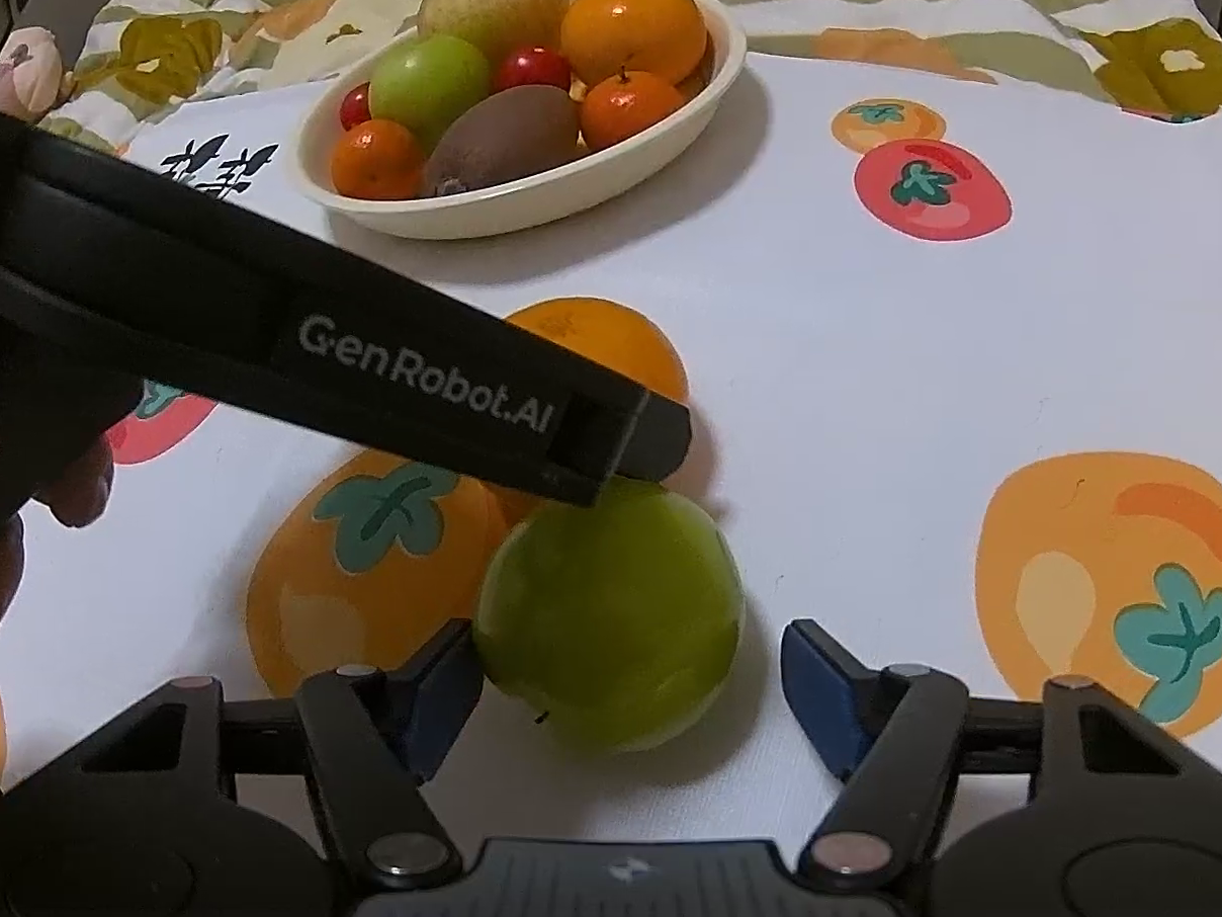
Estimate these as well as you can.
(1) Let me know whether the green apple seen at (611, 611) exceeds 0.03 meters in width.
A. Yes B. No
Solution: A
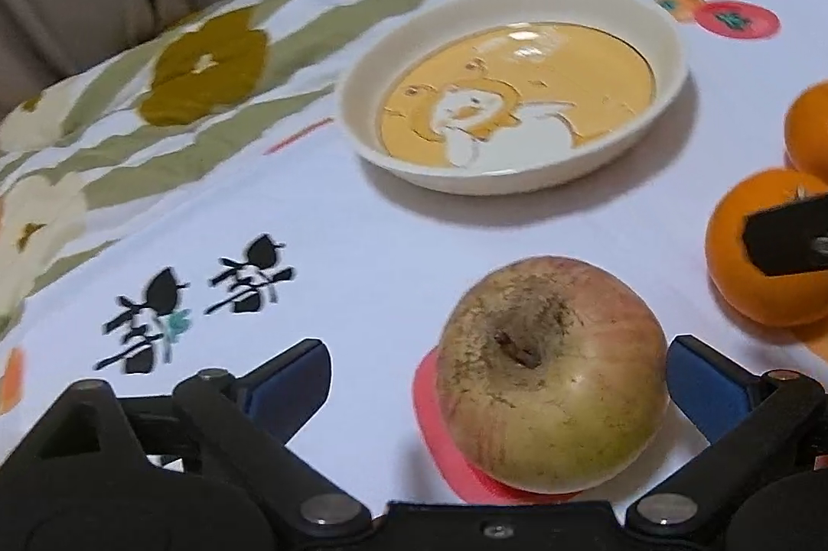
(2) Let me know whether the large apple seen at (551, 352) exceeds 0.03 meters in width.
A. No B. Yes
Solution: B
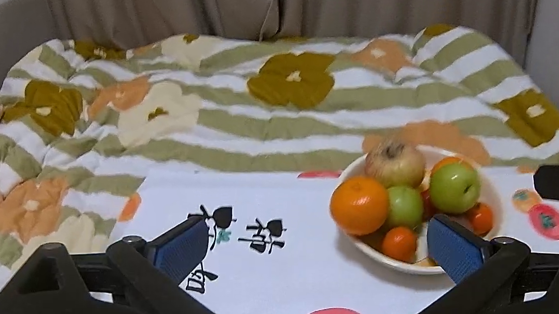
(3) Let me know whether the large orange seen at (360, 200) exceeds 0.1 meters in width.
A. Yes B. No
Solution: B
